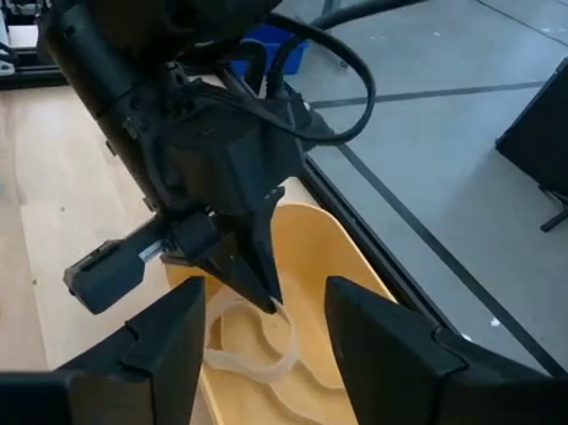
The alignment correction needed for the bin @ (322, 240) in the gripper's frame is 6.8 cm right and 7.2 cm down.
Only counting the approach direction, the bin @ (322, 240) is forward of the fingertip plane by 20.7 cm.
